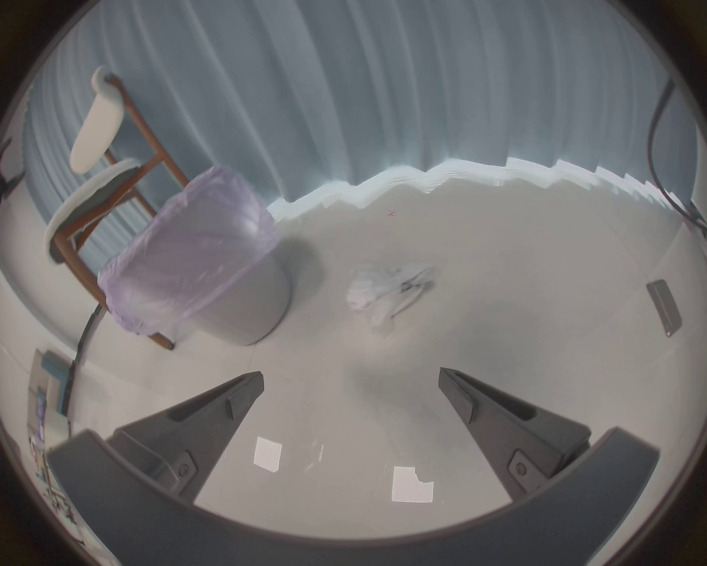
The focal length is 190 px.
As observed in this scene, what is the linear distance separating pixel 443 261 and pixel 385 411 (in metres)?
0.226

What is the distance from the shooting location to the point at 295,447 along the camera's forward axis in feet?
0.545

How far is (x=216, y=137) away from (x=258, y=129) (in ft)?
0.544

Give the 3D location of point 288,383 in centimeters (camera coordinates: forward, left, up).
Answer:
(22.7, 8.6, -13.3)

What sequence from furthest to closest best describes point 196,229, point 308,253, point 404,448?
point 308,253, point 196,229, point 404,448

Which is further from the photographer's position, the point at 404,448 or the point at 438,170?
the point at 438,170

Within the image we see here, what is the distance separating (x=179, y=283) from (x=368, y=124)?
0.530 meters

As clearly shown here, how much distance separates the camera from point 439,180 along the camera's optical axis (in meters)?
0.438

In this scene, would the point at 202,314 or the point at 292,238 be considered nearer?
the point at 202,314

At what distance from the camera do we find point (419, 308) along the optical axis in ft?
0.801

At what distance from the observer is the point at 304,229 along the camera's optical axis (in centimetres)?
49.3

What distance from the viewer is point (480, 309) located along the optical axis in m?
0.217

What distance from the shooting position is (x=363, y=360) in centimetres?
21.8

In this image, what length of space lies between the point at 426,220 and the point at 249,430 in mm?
450

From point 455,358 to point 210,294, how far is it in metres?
0.304

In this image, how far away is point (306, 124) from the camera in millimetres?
432

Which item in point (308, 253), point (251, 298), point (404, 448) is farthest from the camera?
point (308, 253)

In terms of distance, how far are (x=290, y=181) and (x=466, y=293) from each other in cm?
55.1

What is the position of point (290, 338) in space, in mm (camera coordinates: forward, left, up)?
(283, 98, -85)

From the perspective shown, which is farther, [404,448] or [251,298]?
[251,298]

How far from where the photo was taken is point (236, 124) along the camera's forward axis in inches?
16.23

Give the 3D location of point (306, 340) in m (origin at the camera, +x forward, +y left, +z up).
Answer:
(0.270, 0.069, -0.084)

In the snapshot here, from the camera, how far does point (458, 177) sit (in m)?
0.431
